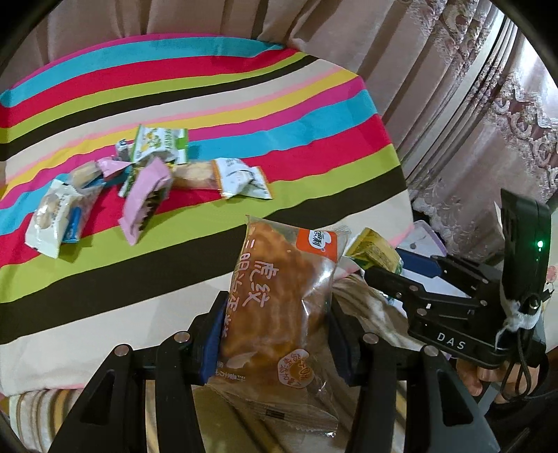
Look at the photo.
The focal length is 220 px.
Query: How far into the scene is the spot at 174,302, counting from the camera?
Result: 162 millimetres
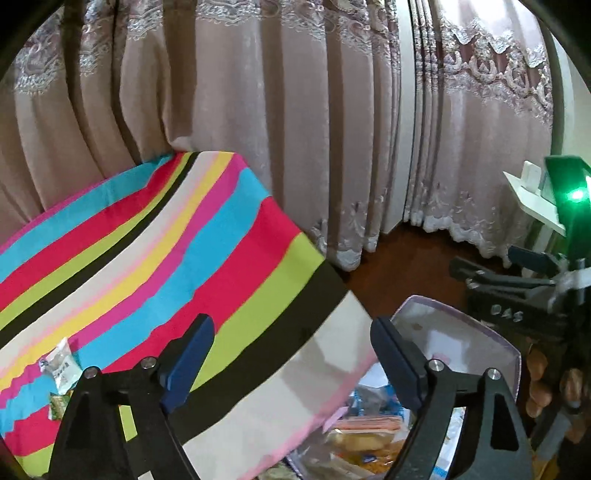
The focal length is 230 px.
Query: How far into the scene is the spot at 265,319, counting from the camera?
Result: 250 millimetres
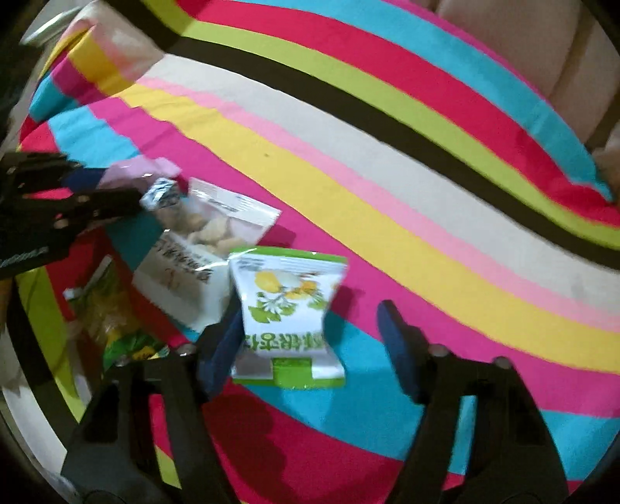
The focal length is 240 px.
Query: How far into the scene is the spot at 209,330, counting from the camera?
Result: 84 millimetres
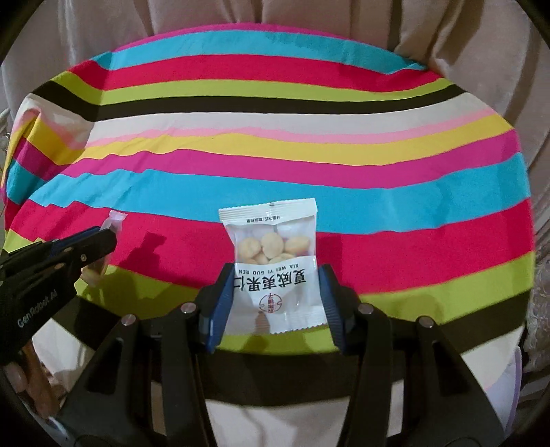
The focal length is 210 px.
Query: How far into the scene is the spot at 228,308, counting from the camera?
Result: 95 millimetres
